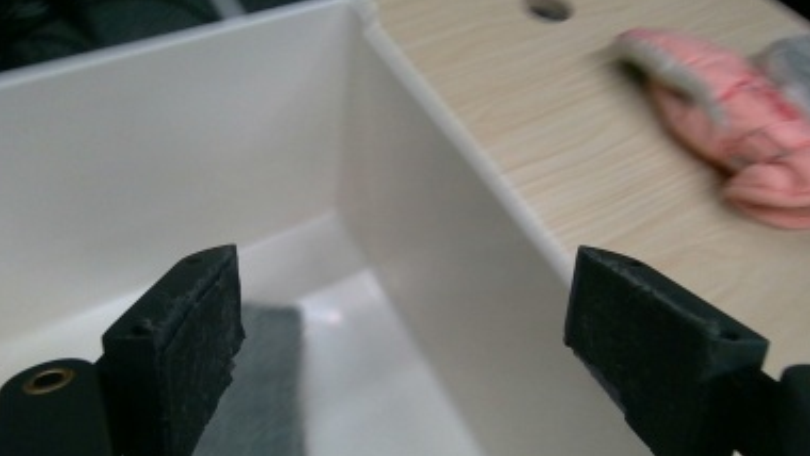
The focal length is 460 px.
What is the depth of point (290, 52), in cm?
20.9
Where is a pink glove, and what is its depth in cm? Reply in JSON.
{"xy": [727, 111], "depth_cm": 33.3}
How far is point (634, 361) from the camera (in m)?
0.079
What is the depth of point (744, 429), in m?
0.066
